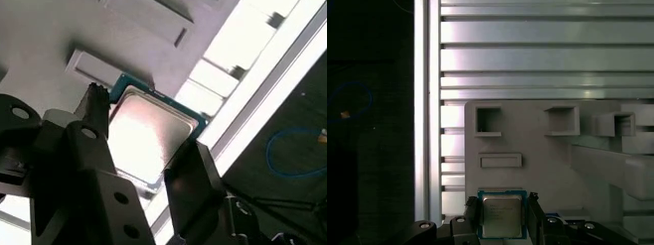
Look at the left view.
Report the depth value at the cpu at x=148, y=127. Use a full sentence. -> The depth of the cpu at x=148, y=127 is 0.153 meters.
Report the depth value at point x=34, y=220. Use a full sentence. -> The depth of point x=34, y=220 is 0.106 meters.
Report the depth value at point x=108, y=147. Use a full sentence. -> The depth of point x=108, y=147 is 0.112 meters.
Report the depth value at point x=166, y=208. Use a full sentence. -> The depth of point x=166, y=208 is 0.332 meters.
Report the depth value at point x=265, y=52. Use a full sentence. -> The depth of point x=265, y=52 is 0.278 meters.
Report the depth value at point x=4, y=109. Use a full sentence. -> The depth of point x=4, y=109 is 0.107 meters.
